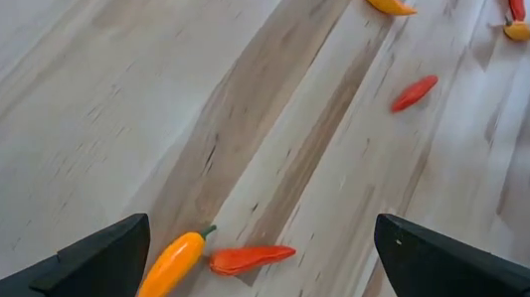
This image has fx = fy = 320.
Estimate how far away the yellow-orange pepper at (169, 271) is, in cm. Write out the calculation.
Real span ≈ 1.5 cm
Edges: (157, 260), (179, 279)
Span in pixels = √((179 − 157)² + (279 − 260)²) = 29 px
Distance from the camera = focal length × real span / span in pixels = 320 × 1.5 / 29 = 16.6 cm
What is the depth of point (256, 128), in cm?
20.2
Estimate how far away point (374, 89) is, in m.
0.26
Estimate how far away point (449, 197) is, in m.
0.30
